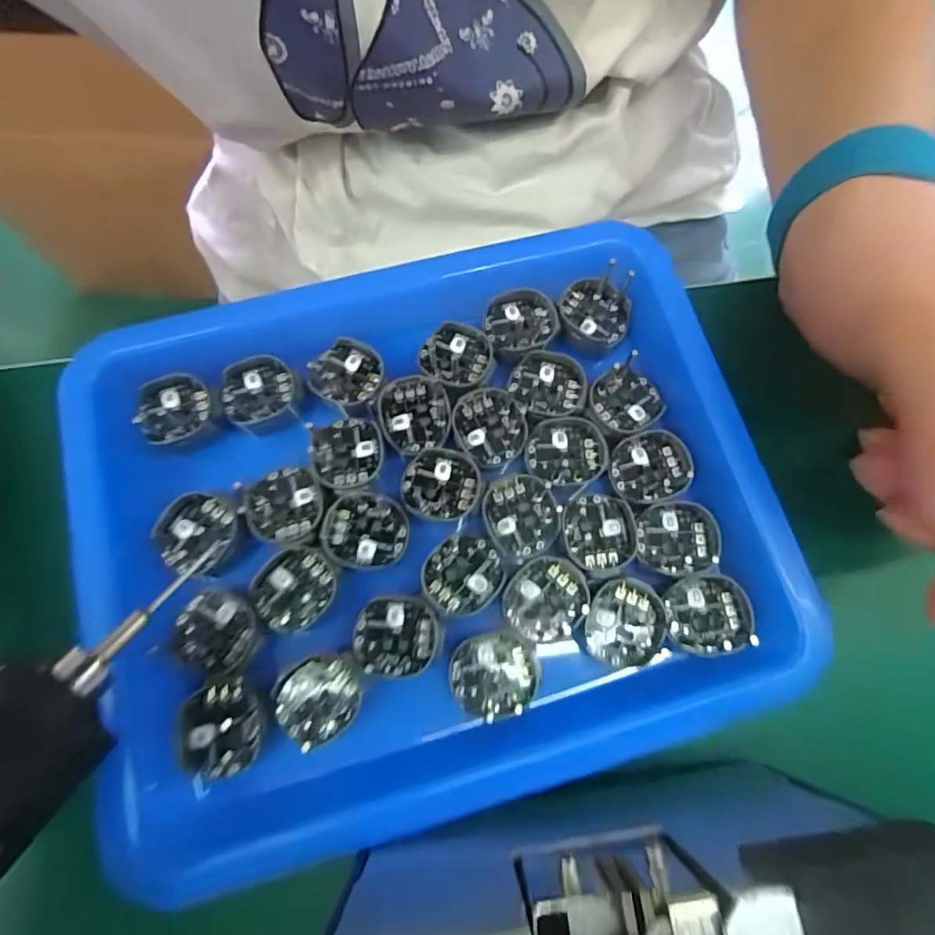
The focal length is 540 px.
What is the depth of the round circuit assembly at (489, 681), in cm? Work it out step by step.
Edge pixels: (493, 631), (493, 722)
True size ≈ 2.9 cm
Size in pixels = 722 - 631 = 91 px
Depth = focal length * true size / size in pixels = 540 * 2.9 / 91 = 17.2 cm
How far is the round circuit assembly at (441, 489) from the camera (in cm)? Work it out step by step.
Edge pixels: (399, 485), (484, 485)
True size ≈ 2.9 cm
Size in pixels = 484 - 399 = 85 px
Depth = focal length * true size / size in pixels = 540 * 2.9 / 85 = 18.4 cm
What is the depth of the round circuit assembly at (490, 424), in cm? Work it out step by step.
Edge pixels: (489, 387), (489, 471)
True size ≈ 3.0 cm
Size in pixels = 471 - 387 = 84 px
Depth = focal length * true size / size in pixels = 540 * 3.0 / 84 = 19.3 cm
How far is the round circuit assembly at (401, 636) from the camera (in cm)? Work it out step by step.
Edge pixels: (351, 636), (441, 636)
True size ≈ 2.9 cm
Size in pixels = 441 - 351 = 90 px
Depth = focal length * true size / size in pixels = 540 * 2.9 / 90 = 17.4 cm
